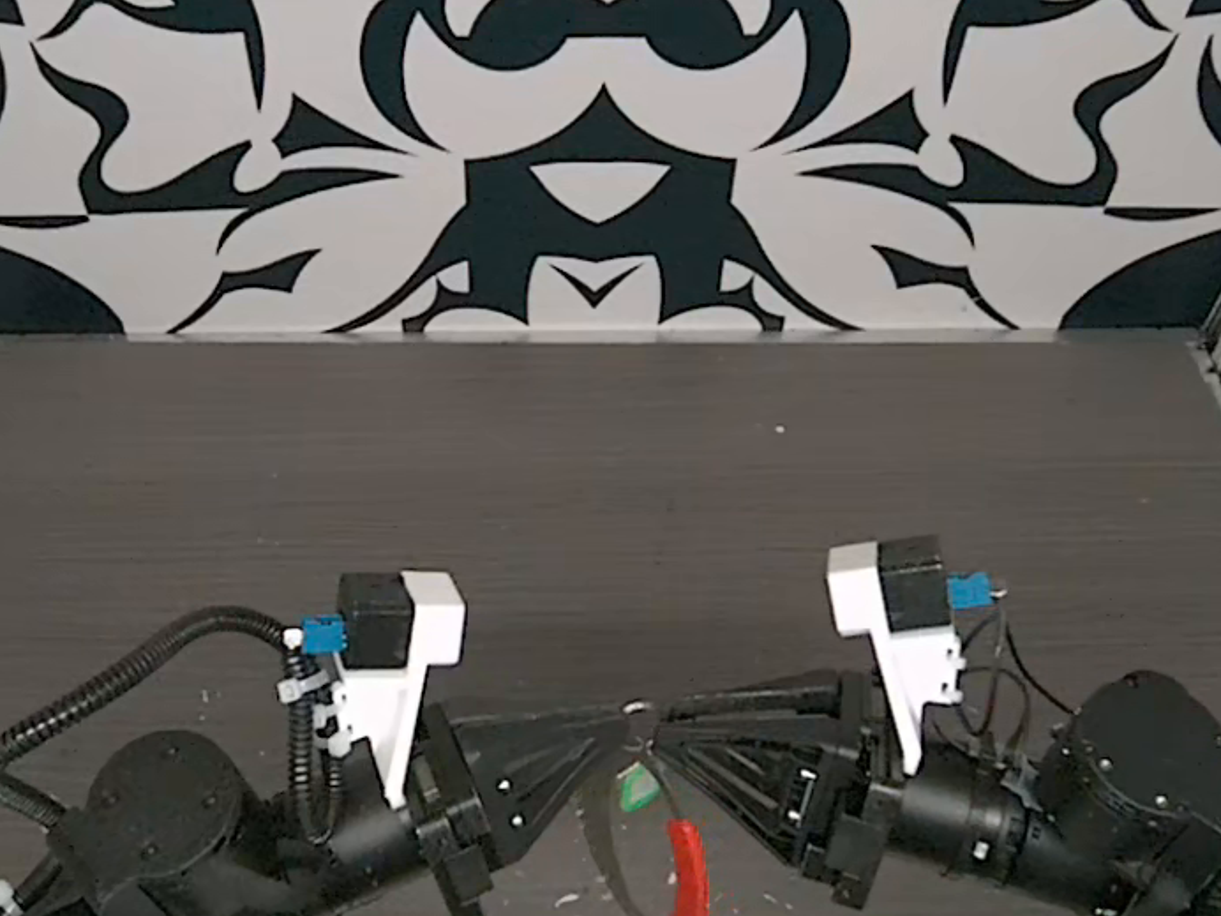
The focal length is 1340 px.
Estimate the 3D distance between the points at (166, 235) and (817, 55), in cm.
57.3
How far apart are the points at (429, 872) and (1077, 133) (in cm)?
88.9
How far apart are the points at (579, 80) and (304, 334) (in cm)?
37.1
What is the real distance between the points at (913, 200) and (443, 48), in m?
0.432
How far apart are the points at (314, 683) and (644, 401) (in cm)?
75.9
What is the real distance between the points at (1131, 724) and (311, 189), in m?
0.835
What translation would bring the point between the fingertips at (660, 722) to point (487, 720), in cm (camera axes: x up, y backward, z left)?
0.5, 2.5, 7.6
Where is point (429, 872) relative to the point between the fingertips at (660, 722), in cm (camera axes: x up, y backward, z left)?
-4.8, 6.3, 9.8
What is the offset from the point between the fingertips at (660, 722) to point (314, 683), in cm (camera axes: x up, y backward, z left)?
2.8, 7.0, 14.3
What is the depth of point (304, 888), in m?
0.546
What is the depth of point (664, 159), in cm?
113.3
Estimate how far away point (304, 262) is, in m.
1.205
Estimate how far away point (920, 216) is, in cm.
117.7
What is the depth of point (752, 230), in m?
1.192
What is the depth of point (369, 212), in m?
1.162
